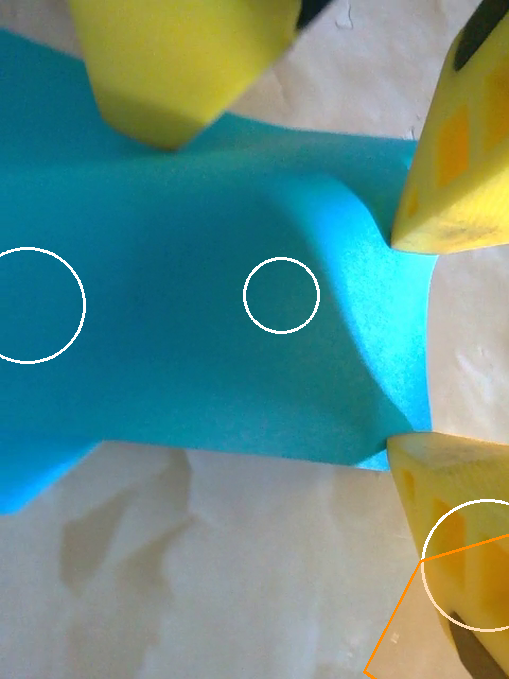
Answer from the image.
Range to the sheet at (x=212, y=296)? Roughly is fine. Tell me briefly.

Somewhere near 8 centimeters.

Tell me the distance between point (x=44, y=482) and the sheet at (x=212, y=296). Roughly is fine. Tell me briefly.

4 centimeters

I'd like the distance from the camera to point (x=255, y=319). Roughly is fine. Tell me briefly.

It's 8 centimeters away.

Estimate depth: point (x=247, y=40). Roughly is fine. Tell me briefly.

It's roughly 6 centimeters from the lens.

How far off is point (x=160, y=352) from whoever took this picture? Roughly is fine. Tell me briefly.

7 centimeters, roughly.

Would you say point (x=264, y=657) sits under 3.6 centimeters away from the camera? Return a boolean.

False

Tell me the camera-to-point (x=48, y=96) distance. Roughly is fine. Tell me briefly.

9 centimeters, roughly.

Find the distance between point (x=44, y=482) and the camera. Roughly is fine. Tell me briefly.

Depth: 6 centimeters.

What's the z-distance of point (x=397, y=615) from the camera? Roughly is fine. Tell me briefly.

I'd estimate 8 centimeters.

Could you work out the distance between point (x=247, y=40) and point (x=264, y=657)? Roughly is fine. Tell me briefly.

About 9 centimeters apart.

